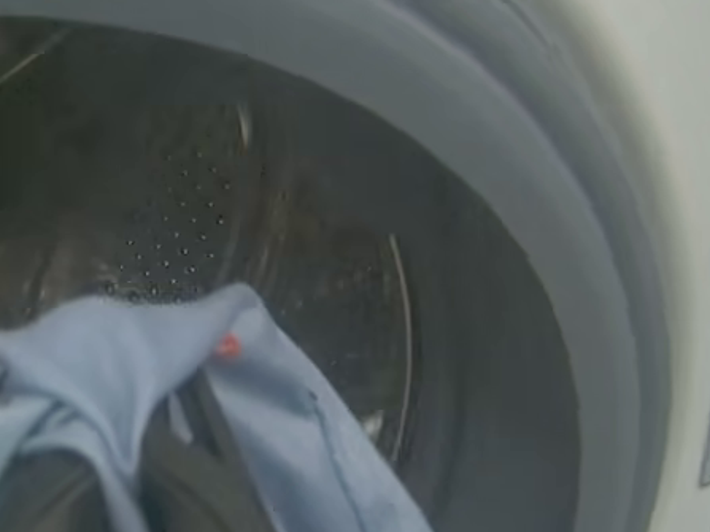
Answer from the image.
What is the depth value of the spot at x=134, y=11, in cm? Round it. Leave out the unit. 10
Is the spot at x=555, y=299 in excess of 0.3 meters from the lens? No
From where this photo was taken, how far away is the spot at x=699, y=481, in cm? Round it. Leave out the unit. 24
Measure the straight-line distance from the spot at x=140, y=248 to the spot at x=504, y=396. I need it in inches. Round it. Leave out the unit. 14
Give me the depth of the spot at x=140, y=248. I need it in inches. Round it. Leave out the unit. 20
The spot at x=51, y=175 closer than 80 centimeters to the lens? Yes
